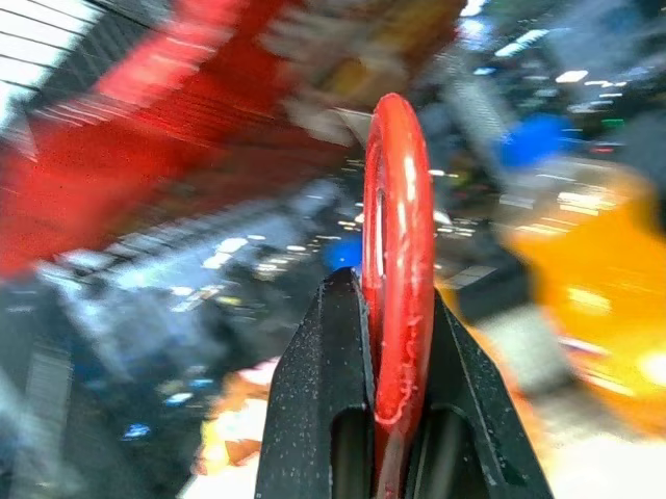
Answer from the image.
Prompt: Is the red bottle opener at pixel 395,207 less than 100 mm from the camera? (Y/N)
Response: Y

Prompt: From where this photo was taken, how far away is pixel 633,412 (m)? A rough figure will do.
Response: Around 0.19 m.

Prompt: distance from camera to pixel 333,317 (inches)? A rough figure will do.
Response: 3 in or so.

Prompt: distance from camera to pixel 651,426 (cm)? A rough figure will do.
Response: 19 cm from the camera.

